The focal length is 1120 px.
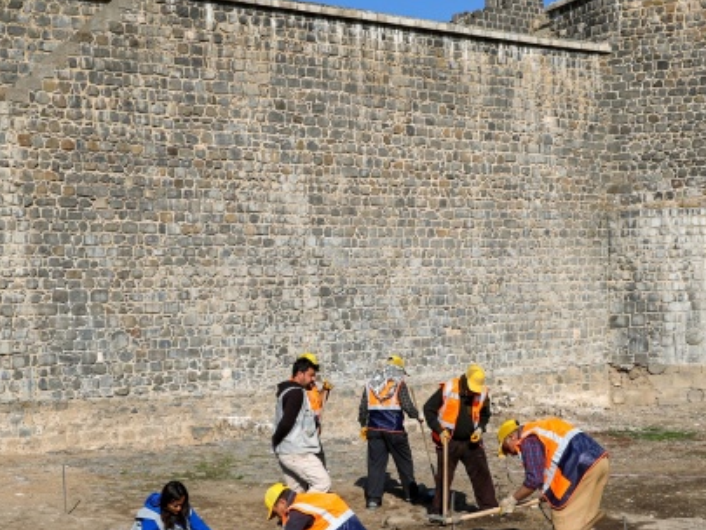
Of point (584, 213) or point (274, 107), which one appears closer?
point (274, 107)

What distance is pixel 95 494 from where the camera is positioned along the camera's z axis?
11.1 metres

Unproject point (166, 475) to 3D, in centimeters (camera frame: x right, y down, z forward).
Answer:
(-207, 232, 1230)

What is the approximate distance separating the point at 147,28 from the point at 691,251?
31.8ft

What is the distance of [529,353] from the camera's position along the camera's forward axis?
18.0 m

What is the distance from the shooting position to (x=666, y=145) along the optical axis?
18.9 metres

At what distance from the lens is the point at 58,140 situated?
541 inches

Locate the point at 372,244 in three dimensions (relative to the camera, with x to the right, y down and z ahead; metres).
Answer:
(0.28, -0.29, 16.42)

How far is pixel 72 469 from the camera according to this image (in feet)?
41.0

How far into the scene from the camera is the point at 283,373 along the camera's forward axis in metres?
15.4

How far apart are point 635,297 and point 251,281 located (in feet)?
23.4

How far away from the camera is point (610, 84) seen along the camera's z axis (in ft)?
62.7

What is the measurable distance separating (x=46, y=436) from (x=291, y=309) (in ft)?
12.5

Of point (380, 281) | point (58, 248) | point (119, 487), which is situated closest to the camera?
point (119, 487)

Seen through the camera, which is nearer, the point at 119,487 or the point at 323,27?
the point at 119,487

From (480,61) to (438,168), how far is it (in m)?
1.83

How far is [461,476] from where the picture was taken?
12.3 meters

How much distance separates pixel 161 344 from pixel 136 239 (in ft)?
4.52

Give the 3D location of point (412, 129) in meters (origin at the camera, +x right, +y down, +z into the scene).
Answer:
(0.87, -1.99, 16.80)

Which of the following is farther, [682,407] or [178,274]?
[682,407]

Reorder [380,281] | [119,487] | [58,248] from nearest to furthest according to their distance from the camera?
[119,487]
[58,248]
[380,281]

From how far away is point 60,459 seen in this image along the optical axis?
13.2 meters

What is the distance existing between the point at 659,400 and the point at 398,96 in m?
6.81
